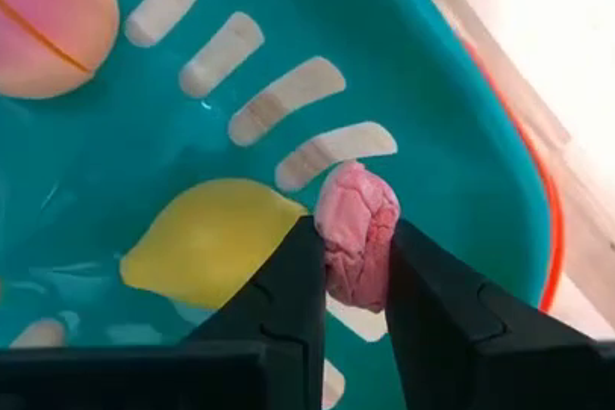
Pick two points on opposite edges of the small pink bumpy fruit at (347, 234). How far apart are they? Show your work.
Real size: about 1.4 cm
Endpoints: (319, 230), (391, 241)
Size in pixels = sqrt((391 - 319)^2 + (241 - 230)^2) = 73 px
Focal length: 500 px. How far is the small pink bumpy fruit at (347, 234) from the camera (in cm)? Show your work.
Depth = focal length * real size / size in pixels = 500 * 1.4 / 73 = 9.6 cm
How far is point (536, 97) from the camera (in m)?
0.253
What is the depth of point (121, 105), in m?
0.180
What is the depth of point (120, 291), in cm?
18.0
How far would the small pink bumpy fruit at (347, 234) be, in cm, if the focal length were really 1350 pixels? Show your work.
Depth = focal length * real size / size in pixels = 1350 * 1.4 / 73 = 25.9 cm
